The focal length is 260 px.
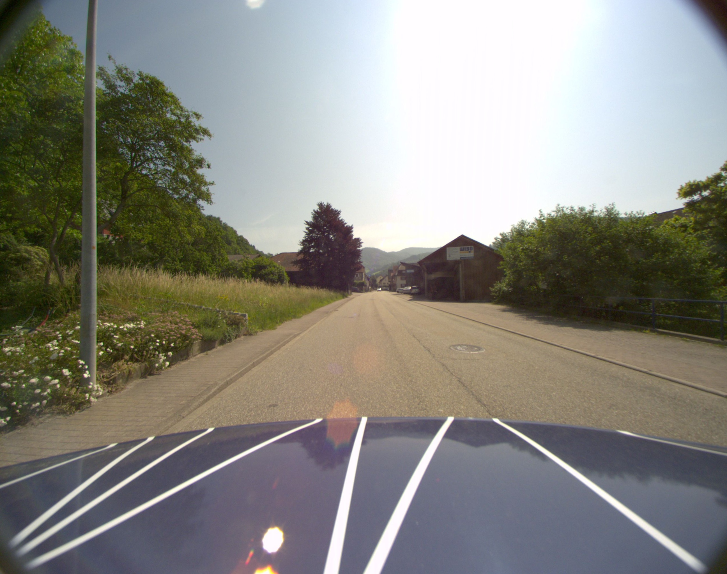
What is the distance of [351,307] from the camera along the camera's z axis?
21.2 meters

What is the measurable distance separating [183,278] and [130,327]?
662 inches

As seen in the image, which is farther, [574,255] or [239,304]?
[574,255]

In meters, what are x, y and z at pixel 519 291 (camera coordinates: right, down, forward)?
(12.89, 0.18, 21.30)

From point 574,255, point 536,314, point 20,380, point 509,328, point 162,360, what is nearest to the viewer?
point 20,380

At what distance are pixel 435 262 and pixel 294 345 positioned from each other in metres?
26.3

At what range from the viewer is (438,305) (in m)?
21.4

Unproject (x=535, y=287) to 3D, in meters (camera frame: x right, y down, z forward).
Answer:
(12.76, -0.19, 19.11)

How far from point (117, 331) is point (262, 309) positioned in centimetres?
602

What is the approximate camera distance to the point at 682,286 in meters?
10.4

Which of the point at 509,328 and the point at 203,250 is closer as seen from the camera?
the point at 509,328

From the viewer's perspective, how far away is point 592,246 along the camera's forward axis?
12.6 metres

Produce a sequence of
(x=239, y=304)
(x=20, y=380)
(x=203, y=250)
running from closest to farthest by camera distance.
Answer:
(x=20, y=380) → (x=239, y=304) → (x=203, y=250)

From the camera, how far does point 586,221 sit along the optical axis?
1271 cm

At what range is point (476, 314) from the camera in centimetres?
1519

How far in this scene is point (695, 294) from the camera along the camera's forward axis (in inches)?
376

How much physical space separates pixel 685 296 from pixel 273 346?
16.7 meters

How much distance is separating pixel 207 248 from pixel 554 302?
2799 cm

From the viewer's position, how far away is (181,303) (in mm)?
8970

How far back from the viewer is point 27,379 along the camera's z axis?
313 centimetres

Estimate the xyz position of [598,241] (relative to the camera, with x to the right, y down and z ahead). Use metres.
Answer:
(10.79, -2.24, 11.80)

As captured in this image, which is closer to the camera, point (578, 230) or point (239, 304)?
point (239, 304)

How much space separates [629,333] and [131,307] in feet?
50.6
